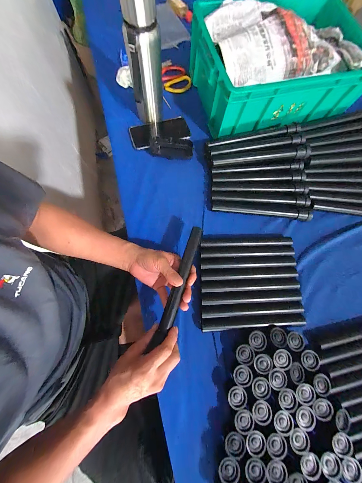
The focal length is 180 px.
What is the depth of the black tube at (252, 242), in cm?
42.9
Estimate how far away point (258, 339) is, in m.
0.347
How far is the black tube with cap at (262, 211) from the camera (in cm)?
44.4
